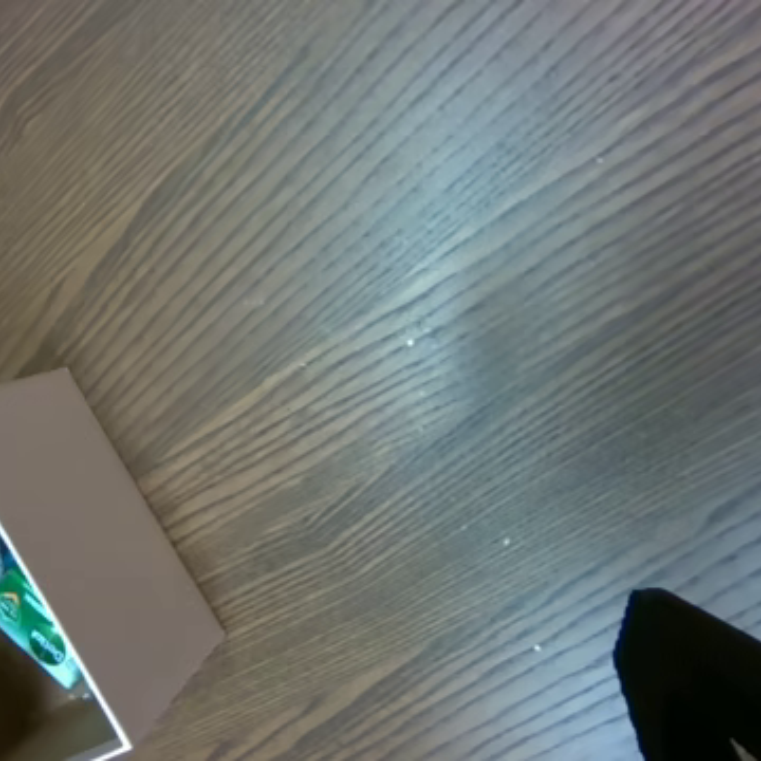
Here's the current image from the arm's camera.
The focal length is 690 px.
**Question:** How far must I push the gripper forward so the fingertips line up with the green soap packet?
A) 260 mm
B) 871 mm
C) 1593 mm
D) 476 mm
**Answer:** A) 260 mm

**Question:** Relative to my gripper, is the green soap packet on the left or the right?
A) right
B) left
**Answer:** B) left

